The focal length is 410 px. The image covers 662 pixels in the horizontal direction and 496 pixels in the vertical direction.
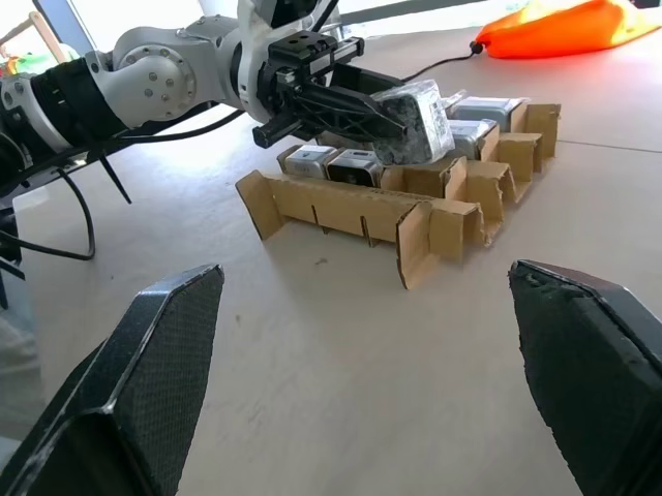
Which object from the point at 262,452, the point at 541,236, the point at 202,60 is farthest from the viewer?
the point at 202,60

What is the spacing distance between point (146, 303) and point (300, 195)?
9.03 inches

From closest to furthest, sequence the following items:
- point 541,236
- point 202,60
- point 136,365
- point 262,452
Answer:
point 136,365
point 262,452
point 541,236
point 202,60

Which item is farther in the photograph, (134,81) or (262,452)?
(134,81)

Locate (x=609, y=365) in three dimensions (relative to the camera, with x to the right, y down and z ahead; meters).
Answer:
(0.043, 0.019, 0.063)

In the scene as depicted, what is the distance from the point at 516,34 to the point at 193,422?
553 millimetres

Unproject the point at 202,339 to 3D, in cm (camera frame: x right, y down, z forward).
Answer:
(-2.6, 2.0, 8.7)

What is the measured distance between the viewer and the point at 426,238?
0.232 meters

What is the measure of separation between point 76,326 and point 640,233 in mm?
358

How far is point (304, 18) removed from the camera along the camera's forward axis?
0.254m

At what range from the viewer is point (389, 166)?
10.27 inches

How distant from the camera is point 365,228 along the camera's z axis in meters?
0.271

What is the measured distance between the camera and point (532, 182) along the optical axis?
27.9 cm

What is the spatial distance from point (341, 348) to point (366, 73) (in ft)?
0.593

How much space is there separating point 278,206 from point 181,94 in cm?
10.5

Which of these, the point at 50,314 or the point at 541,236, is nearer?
the point at 541,236

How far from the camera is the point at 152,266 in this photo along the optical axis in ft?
1.093

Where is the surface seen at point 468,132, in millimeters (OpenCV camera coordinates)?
(88, -70, 257)

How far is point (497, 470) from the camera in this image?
140mm

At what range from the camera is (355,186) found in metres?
0.271

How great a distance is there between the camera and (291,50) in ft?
0.825

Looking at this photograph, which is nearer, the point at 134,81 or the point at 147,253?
the point at 134,81

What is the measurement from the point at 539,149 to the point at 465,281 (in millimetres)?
119
